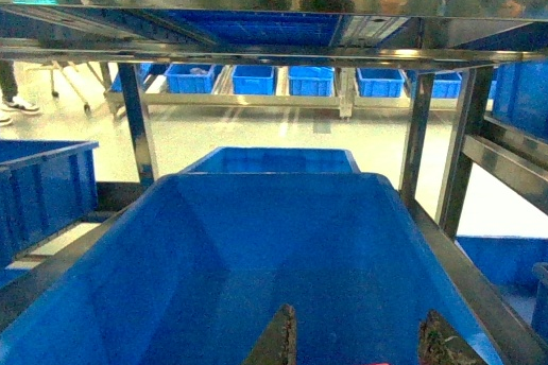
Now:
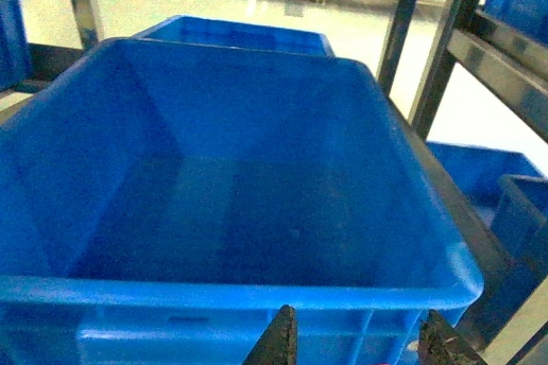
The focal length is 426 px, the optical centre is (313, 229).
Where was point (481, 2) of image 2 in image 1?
[488, 108]
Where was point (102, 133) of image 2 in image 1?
[157, 255]
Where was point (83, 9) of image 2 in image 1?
[142, 148]
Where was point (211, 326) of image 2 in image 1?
out of view
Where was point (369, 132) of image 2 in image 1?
[393, 236]
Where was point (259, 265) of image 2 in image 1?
out of view
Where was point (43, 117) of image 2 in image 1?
[112, 247]
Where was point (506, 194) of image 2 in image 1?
[541, 282]
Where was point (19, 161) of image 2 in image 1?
[92, 286]
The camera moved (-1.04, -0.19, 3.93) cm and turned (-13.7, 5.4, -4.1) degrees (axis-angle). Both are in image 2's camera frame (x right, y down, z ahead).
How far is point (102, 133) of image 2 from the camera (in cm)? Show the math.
Same point in image 1: (157, 255)
Lens distortion: small
Without the rotation = (157, 255) rotated by (13.7, -5.4, 4.1) degrees = (108, 138)
Disparity in x = 108 - 102 = 6 px, too small to triangulate
Estimated depth ≈ 47.6 cm
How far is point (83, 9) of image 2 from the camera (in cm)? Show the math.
Same point in image 1: (142, 148)
Lens distortion: small
Without the rotation = (142, 148) rotated by (13.7, -5.4, 4.1) degrees = (87, 13)
Disparity in x = 87 - 83 = 4 px, too small to triangulate
Estimated depth ≈ 86.8 cm
